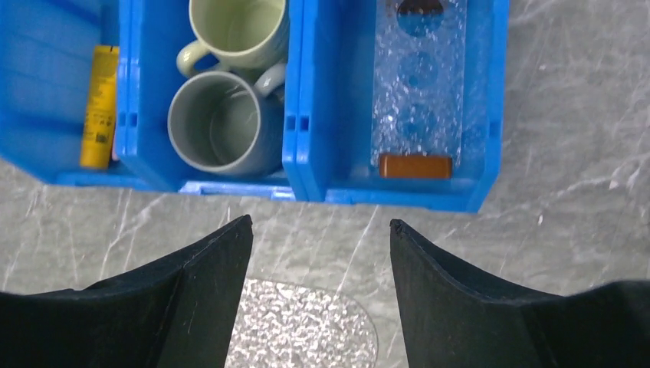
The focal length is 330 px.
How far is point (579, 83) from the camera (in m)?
0.33
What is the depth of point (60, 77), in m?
0.37
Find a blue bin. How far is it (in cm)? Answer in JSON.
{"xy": [53, 30], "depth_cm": 36.0}
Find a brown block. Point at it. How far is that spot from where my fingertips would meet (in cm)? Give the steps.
Where the fingertips would meet: at (318, 224), depth ≈ 14.9 cm
Brown block: at (414, 166), depth ≈ 27.6 cm
Forward = object depth − fingertip depth = 27.6 − 14.9 = 12.7 cm
Right of the fingertips ≈ 7.5 cm
Down from the fingertips ≈ -3.2 cm
Total distance = √(forward² + right² + down²) = √(12.7² + 7.5² + (-3.2)²) = 15.1 cm
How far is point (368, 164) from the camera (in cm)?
35.9
